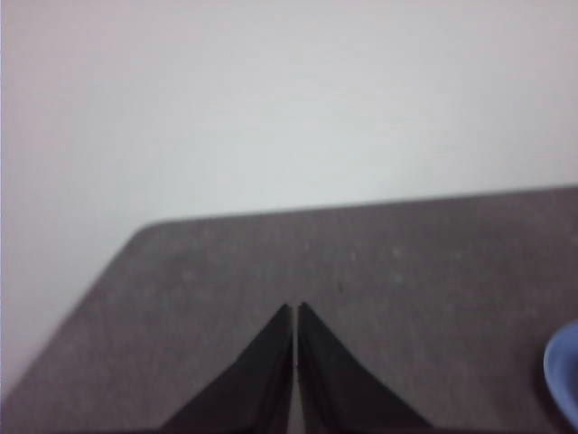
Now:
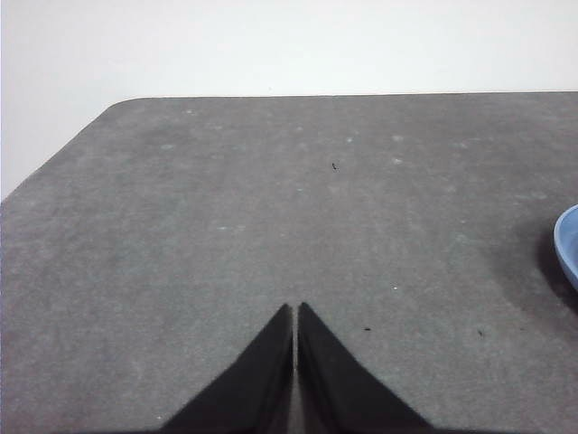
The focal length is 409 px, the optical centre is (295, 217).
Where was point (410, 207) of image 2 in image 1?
[411, 332]
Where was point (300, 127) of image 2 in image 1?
[307, 245]
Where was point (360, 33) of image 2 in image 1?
[355, 155]
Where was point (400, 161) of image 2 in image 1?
[400, 278]
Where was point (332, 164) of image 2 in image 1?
[338, 285]
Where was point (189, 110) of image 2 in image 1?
[206, 232]
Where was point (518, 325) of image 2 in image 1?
out of view
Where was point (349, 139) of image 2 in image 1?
[353, 256]
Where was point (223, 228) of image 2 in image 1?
hidden
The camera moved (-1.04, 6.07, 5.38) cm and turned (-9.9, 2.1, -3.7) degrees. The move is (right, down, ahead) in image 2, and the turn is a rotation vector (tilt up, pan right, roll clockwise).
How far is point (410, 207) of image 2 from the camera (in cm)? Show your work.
Same point in image 1: (411, 332)
Lens distortion: small
With the camera's turn undone = (411, 332) rotated by (9.9, -2.1, 3.7) degrees = (386, 264)
Disparity in y = 264 - 207 = 57 px
Pixels from centre = 264 - 217 = 47 px
Depth = (focal length · move down - pixels from centre · move ahead) / disparity = (409 · 6.07 - 47 · 5.38) / 57 = (2482.63 - 252.86) / 57 = 2229.77 / 57 = 39.1 cm
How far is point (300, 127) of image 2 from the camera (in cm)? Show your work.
Same point in image 1: (307, 245)
Lens distortion: small
With the camera's turn undone = (307, 245) rotated by (9.9, -2.1, 3.7) degrees = (292, 174)
Disparity in y = 174 - 127 = 47 px
Pixels from centre = 174 - 217 = -43 px
Depth = (focal length · move down - pixels from centre · move ahead) / disparity = (409 · 6.07 - (-43) · 5.38) / 47 = (2482.63 - (-231.34)) / 47 = 2713.97 / 47 = 57.7 cm
